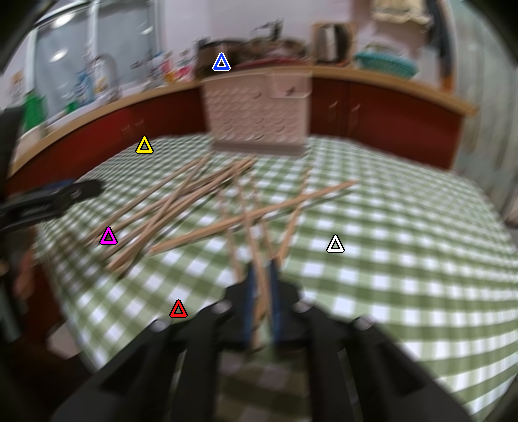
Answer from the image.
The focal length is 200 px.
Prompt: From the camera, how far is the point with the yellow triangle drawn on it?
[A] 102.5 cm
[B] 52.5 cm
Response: B

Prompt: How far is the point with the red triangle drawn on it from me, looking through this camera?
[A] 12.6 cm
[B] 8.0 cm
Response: A

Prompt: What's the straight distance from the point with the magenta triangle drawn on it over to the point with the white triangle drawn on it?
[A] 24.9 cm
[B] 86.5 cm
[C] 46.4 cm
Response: A

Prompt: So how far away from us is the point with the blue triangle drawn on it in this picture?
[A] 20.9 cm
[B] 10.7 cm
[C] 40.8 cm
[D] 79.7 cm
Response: D

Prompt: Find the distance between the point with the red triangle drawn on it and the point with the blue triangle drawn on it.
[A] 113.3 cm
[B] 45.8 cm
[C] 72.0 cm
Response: A

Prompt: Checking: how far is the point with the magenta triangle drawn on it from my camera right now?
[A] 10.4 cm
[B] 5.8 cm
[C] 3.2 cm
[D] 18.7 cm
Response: D

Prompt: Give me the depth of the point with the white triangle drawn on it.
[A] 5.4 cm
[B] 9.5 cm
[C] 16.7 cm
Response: C

